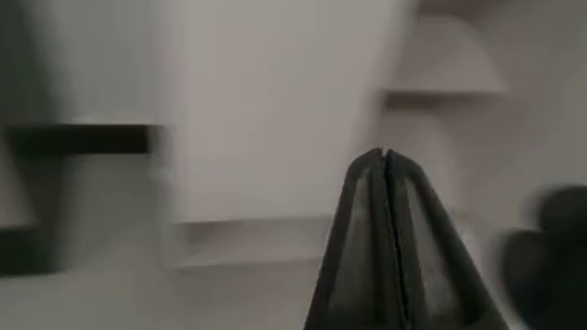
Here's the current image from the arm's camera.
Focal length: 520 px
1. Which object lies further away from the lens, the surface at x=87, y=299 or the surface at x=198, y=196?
surface at x=87, y=299
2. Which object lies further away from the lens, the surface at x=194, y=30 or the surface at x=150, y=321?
surface at x=150, y=321
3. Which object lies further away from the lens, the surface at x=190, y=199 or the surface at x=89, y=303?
surface at x=89, y=303
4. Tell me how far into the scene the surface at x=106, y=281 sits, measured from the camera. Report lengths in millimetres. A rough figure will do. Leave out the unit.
876
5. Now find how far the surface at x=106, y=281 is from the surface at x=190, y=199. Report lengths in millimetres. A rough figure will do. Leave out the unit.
308
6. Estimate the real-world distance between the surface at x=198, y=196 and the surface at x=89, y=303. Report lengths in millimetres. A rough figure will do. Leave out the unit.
350
